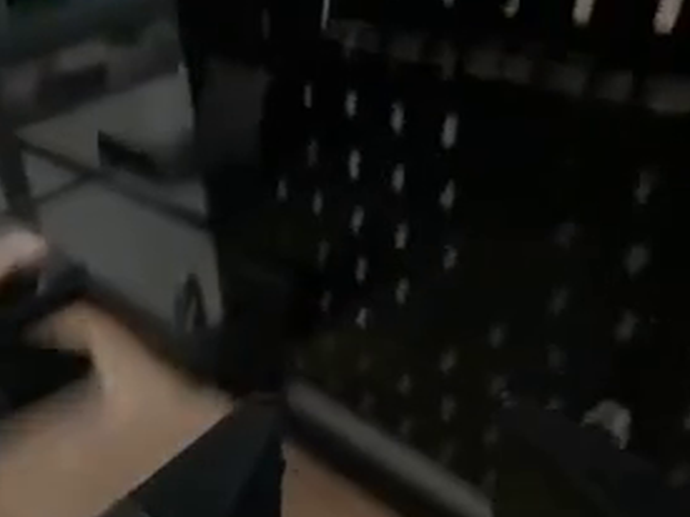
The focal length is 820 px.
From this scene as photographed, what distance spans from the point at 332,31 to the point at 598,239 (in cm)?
16.5

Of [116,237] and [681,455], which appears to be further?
[116,237]

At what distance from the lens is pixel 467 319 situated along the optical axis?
42.1cm

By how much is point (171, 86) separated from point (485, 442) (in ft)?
8.346

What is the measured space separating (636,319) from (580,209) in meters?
0.051

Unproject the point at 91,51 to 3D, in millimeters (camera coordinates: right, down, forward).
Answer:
(-790, -644, 2534)

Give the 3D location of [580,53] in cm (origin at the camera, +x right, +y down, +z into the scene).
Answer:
(8.9, -7.7, 31.7)

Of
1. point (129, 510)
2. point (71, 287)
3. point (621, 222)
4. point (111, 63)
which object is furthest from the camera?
point (111, 63)

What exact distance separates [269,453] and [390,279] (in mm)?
366

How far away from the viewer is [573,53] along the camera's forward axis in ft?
1.045

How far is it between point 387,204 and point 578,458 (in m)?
0.349

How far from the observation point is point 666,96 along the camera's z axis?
29.8cm

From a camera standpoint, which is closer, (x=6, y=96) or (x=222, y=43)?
(x=222, y=43)

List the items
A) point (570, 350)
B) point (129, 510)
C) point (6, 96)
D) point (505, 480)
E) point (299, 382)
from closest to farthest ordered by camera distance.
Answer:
1. point (129, 510)
2. point (505, 480)
3. point (570, 350)
4. point (299, 382)
5. point (6, 96)

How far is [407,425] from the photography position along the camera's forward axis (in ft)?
1.614

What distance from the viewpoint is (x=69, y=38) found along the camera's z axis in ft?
7.601

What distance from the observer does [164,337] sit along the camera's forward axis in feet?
2.215

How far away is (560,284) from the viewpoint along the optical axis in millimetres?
367

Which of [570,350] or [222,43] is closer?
[570,350]

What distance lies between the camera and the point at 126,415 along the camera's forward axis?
0.610 m

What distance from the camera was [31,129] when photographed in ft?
7.927

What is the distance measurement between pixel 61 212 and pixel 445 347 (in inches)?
103.34

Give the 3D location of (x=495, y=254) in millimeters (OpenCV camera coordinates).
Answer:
(70, -2, 389)
